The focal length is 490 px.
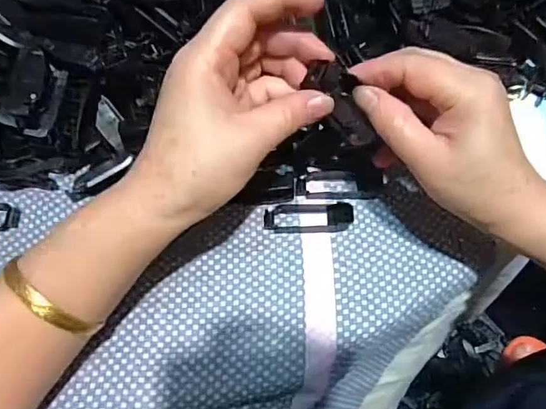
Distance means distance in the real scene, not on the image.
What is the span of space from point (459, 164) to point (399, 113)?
0.04m

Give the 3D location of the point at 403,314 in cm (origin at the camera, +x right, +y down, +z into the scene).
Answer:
(8.0, 6.7, 28.9)

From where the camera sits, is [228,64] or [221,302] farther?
[221,302]

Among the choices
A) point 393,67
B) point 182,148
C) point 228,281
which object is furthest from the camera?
point 228,281

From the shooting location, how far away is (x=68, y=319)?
239mm

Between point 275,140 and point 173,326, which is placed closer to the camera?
point 275,140

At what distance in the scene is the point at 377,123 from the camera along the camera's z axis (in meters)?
0.25

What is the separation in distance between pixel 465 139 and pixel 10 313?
9.41 inches

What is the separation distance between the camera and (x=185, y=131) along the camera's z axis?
0.728 feet

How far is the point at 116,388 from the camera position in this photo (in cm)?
28.1

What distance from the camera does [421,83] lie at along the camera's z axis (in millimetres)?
237

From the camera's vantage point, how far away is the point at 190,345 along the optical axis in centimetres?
29.0

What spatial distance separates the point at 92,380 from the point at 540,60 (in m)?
0.36

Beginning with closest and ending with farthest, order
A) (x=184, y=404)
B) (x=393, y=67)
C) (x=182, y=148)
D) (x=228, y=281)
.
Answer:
(x=182, y=148) < (x=393, y=67) < (x=184, y=404) < (x=228, y=281)

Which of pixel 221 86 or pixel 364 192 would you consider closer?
pixel 221 86

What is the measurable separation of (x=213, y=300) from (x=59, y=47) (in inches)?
7.25

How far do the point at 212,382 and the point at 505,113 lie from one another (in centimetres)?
21.5

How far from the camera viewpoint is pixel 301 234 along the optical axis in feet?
1.03

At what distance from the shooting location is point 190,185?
22.2cm

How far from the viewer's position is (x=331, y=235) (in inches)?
12.28

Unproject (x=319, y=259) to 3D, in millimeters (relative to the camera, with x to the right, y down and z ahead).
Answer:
(30, 35, 305)

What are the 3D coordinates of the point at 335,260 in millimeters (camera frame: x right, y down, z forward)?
(40, 36, 304)

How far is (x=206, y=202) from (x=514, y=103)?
25.2 cm
